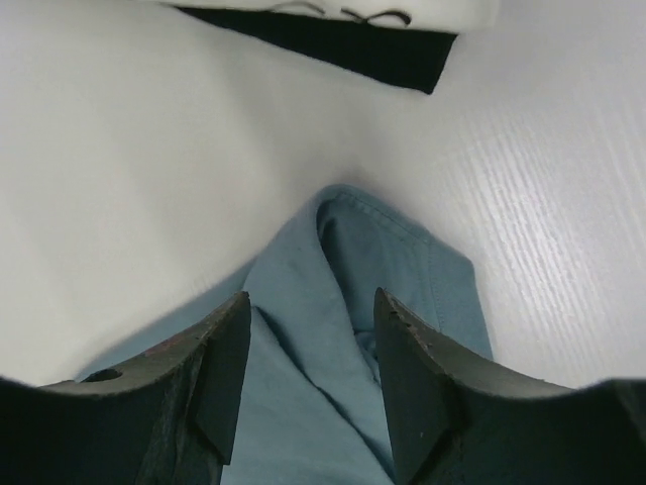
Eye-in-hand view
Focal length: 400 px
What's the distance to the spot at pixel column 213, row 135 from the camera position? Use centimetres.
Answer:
Approximately 21.4 cm.
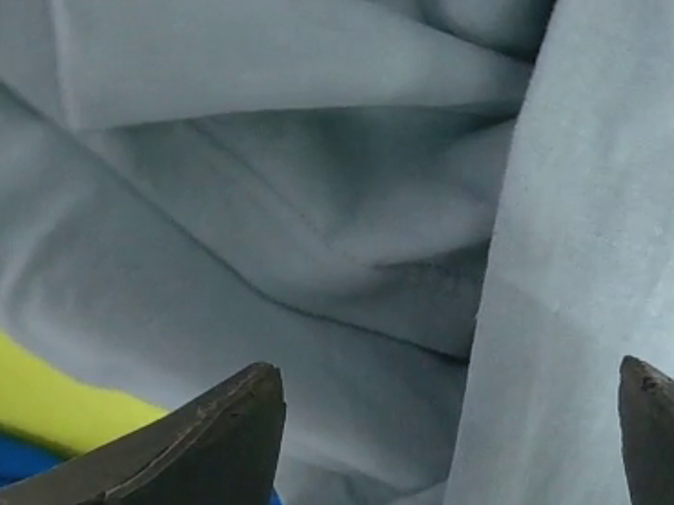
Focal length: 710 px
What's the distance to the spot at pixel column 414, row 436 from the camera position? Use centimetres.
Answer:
Approximately 18.4 cm.
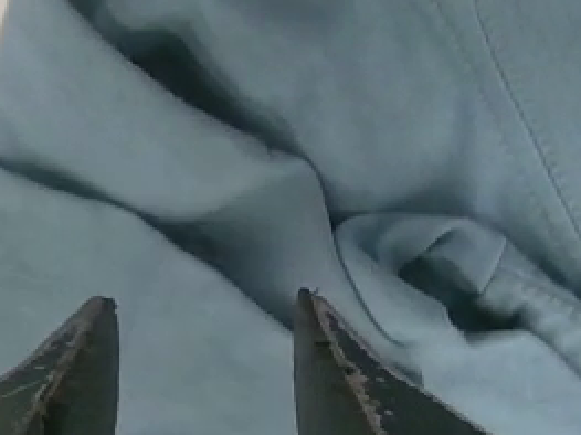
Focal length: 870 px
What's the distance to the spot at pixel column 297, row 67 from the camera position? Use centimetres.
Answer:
Approximately 18.4 cm.
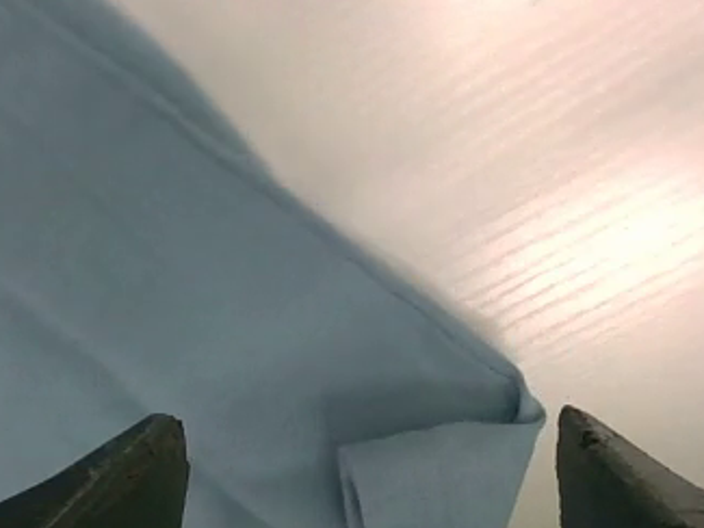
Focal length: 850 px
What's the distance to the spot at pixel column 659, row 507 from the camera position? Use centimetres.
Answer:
Approximately 9.7 cm.
